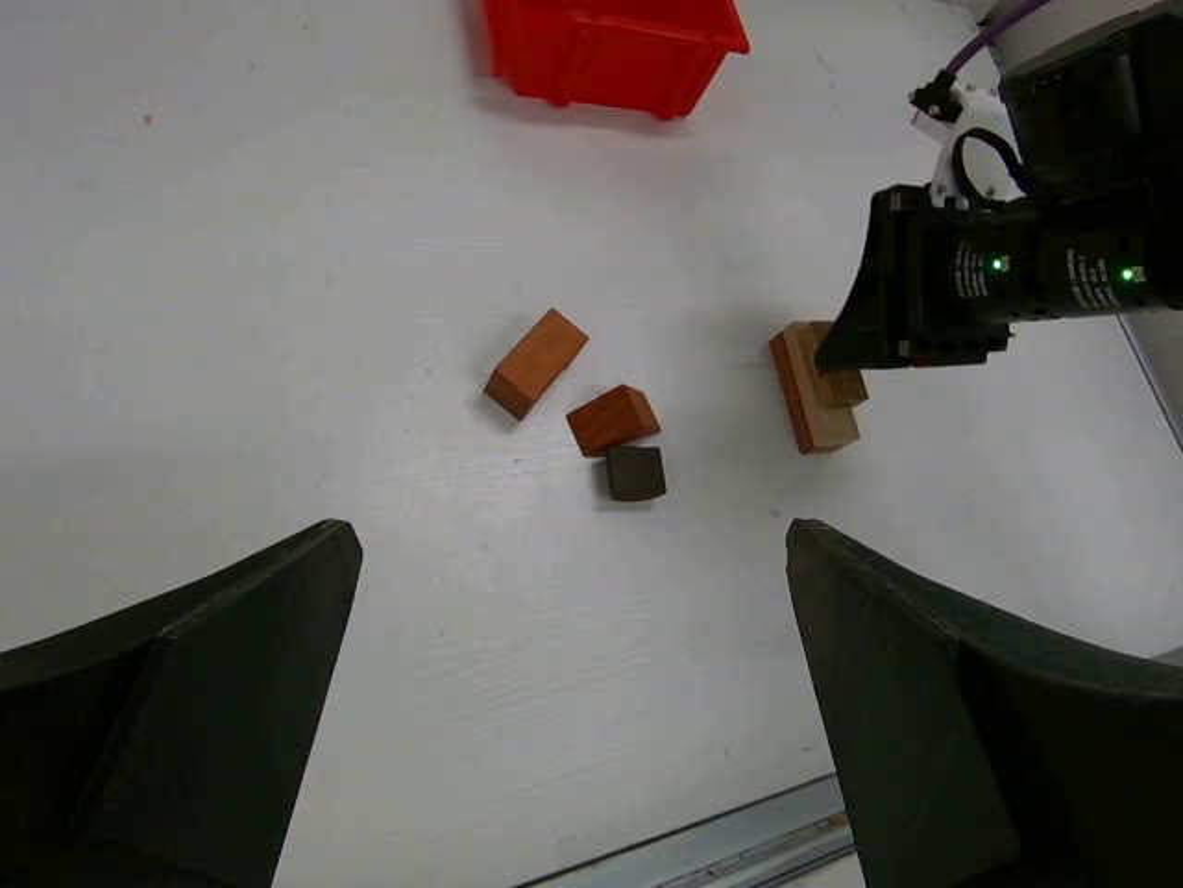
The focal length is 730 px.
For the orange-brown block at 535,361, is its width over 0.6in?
Yes.
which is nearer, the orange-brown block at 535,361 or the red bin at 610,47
Going with the orange-brown block.
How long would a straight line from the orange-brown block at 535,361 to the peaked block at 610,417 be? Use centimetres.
Somewhere around 5.7cm.
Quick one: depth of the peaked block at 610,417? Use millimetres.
Roughly 436mm.
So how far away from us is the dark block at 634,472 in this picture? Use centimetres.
It's about 42.9cm away.
